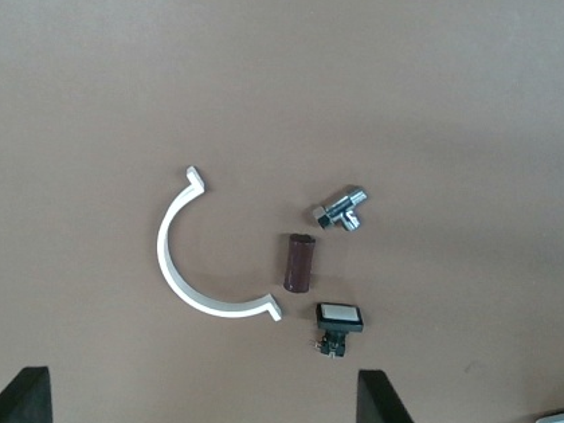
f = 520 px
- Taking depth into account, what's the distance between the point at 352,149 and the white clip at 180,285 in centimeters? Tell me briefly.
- Roughly 24.6 cm in a straight line.
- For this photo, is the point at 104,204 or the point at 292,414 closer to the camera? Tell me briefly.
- Looks like the point at 104,204.
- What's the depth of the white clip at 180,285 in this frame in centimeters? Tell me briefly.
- Roughly 59.3 cm.
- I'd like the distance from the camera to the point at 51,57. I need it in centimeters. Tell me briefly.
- Roughly 52.4 cm from the viewpoint.
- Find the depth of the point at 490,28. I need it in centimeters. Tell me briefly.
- It's roughly 54.1 cm from the lens.
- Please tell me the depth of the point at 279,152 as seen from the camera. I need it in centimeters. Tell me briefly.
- I'd estimate 56.7 cm.
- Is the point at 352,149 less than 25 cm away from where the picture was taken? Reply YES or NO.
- NO.
